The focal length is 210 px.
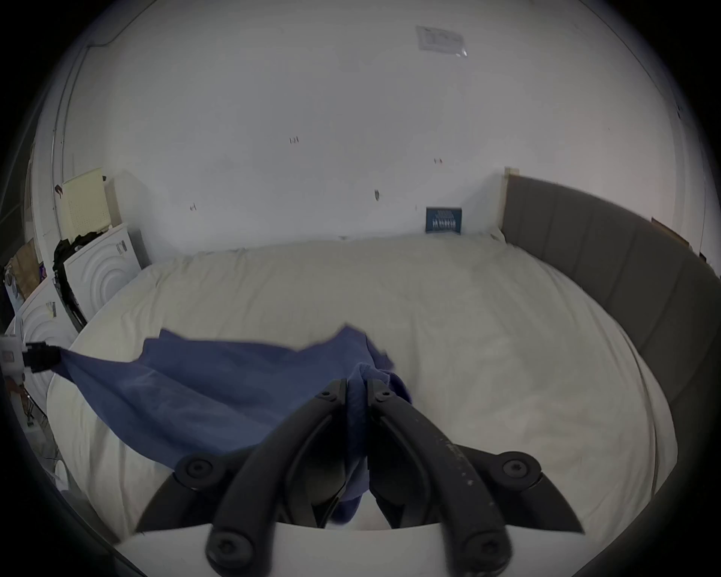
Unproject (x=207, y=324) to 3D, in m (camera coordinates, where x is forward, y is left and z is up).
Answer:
(0.433, 0.378, -0.087)

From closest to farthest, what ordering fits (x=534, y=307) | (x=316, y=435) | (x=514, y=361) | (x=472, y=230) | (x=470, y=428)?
(x=316, y=435)
(x=470, y=428)
(x=514, y=361)
(x=534, y=307)
(x=472, y=230)

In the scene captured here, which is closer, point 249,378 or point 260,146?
point 249,378

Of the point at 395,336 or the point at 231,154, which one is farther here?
the point at 231,154

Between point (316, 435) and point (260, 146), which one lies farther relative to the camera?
point (260, 146)

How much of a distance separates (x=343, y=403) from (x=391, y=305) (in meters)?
0.390

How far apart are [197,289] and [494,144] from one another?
1.350 meters

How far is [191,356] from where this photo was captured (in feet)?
1.073

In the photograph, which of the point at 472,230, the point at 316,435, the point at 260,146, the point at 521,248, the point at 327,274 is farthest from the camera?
the point at 472,230

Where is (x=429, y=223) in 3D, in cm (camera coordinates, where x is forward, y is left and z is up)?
(92.3, -31.7, 30.3)

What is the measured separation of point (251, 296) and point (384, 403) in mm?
549

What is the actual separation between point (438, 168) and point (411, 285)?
617 millimetres

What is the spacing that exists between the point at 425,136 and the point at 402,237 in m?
0.461

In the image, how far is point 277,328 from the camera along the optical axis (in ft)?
1.385

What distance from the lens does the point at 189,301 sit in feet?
1.734

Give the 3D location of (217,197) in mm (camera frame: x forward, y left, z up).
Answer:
(851, 715, 463)

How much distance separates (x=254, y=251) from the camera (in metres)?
0.851

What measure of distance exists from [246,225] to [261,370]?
0.868 m

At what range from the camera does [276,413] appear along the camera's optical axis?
0.832 feet

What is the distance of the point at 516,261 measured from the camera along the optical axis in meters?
0.583

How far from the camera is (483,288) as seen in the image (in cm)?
48.4

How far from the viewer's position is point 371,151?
2.522 feet

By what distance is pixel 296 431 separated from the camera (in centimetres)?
6.1
